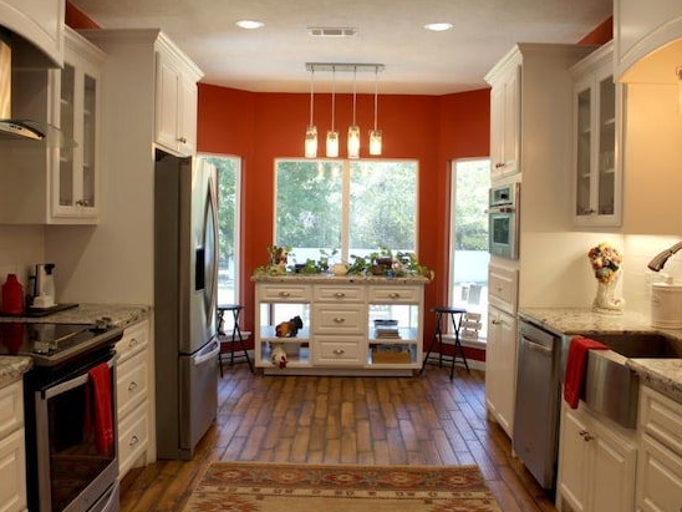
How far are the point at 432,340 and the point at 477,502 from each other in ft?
10.1

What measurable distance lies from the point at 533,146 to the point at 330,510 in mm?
2375

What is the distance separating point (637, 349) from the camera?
298 centimetres

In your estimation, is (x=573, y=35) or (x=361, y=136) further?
(x=361, y=136)

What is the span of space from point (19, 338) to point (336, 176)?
428 cm

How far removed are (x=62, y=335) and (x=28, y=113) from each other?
44.3 inches

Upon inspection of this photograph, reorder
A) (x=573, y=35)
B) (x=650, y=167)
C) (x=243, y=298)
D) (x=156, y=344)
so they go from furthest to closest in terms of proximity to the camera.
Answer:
(x=243, y=298)
(x=573, y=35)
(x=156, y=344)
(x=650, y=167)

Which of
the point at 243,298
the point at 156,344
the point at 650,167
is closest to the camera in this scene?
the point at 650,167

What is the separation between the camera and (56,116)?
9.94 feet

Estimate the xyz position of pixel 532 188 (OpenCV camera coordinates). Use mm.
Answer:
(1155, -406, 3748)

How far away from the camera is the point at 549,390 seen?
10.3 ft

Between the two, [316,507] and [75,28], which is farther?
[75,28]

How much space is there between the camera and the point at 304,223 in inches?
254

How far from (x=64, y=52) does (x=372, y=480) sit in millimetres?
2697

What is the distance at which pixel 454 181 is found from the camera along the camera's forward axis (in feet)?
20.8

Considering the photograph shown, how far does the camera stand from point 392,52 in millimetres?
4920

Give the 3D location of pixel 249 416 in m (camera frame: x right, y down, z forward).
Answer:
(-0.66, 1.17, 4.52)

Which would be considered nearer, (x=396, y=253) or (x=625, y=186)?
(x=625, y=186)

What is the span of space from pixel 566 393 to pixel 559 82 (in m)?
1.96

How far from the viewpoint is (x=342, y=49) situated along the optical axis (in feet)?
16.0

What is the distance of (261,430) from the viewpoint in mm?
4220

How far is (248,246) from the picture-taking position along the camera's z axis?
6325 mm

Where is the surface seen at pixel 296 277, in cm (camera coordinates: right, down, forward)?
(-40, 19, 566)
